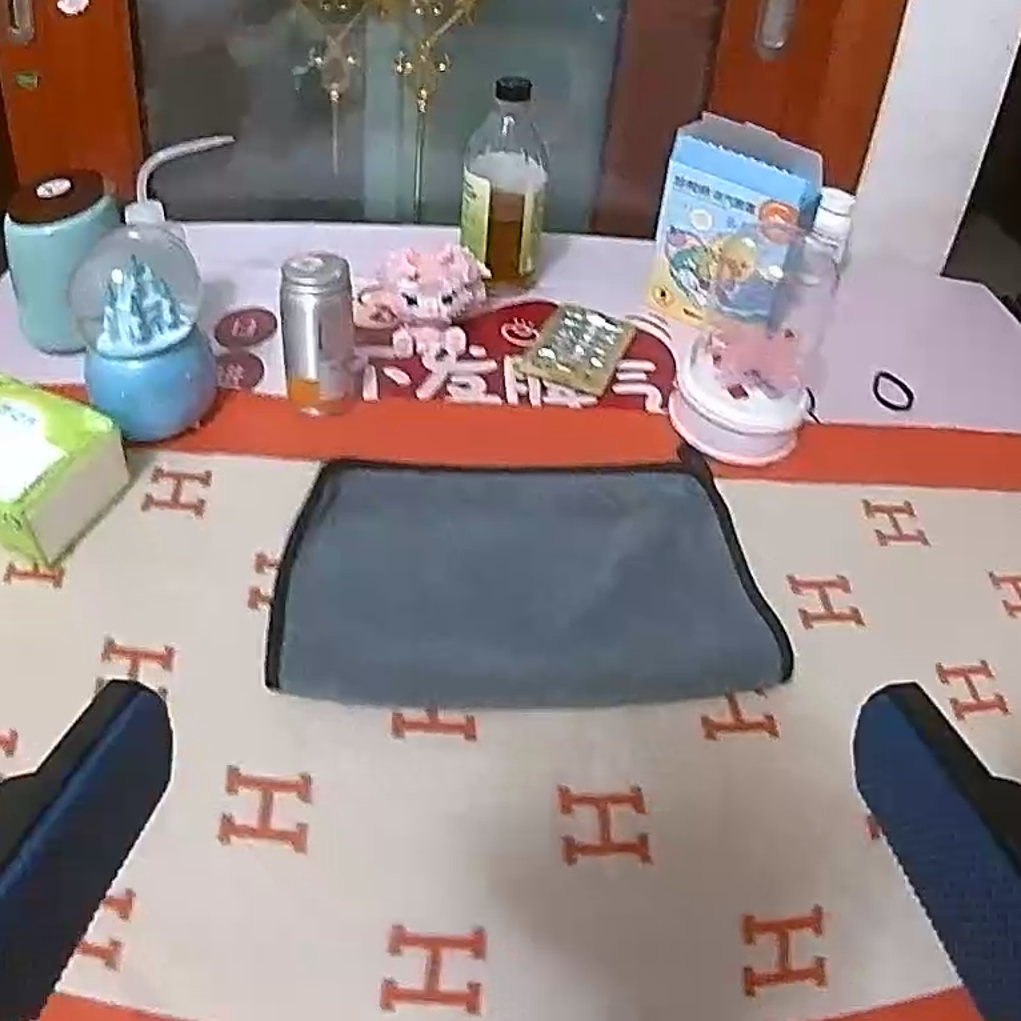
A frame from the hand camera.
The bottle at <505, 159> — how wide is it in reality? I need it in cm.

7.1 cm.

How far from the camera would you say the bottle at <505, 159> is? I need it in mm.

670 mm.

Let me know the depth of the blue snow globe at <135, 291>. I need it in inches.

20.3 in.

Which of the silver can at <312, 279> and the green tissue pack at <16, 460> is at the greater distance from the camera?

The silver can.

